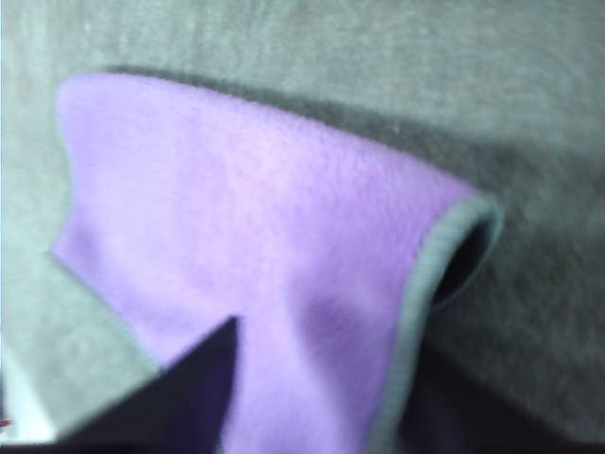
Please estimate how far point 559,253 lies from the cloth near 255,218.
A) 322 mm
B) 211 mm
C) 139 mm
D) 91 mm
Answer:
D) 91 mm
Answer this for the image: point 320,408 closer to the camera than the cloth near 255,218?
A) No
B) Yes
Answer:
B) Yes
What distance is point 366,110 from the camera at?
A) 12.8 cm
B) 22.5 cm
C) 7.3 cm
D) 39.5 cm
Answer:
A) 12.8 cm
